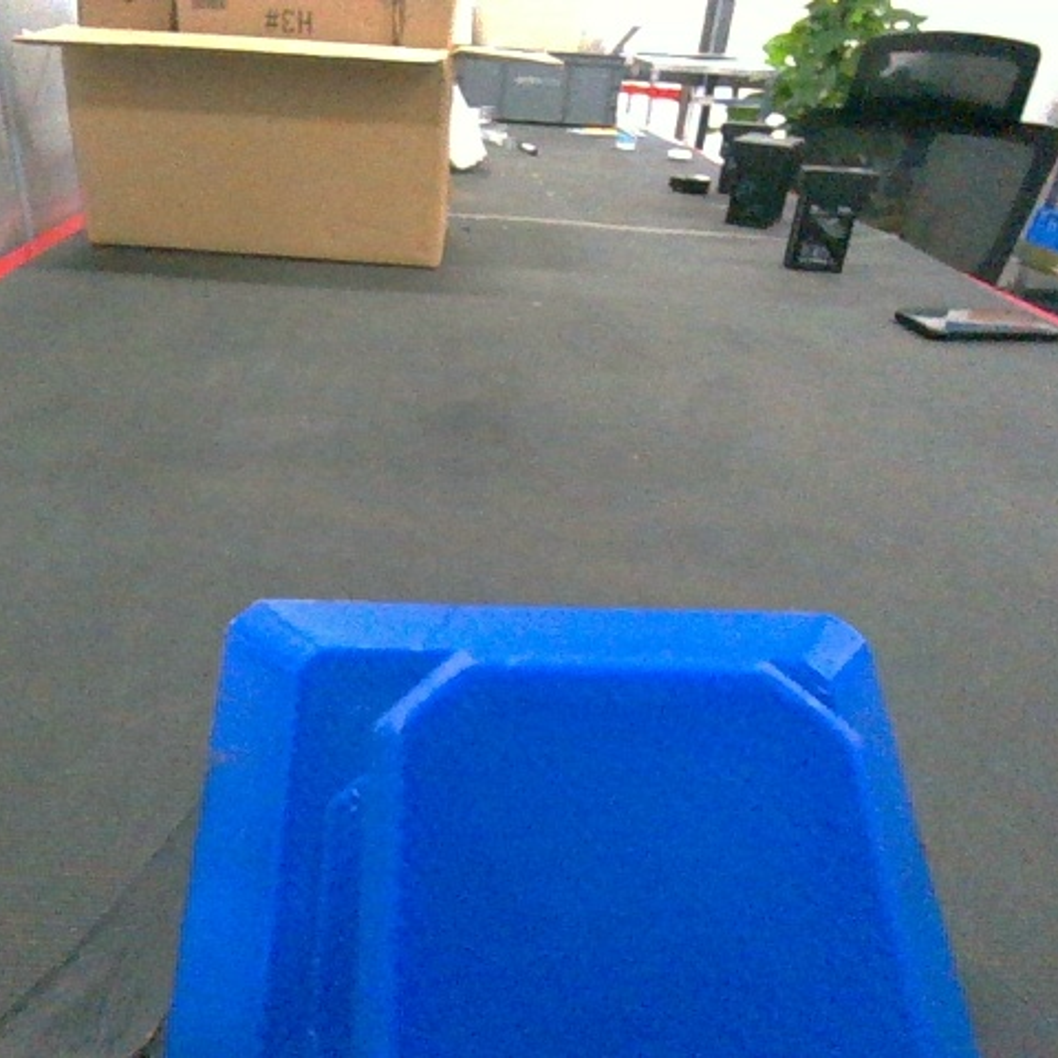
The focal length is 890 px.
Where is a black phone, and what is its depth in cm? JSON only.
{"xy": [948, 325], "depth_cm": 101.0}
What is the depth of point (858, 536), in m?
0.59
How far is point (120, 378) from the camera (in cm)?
76.7
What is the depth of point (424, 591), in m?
0.50
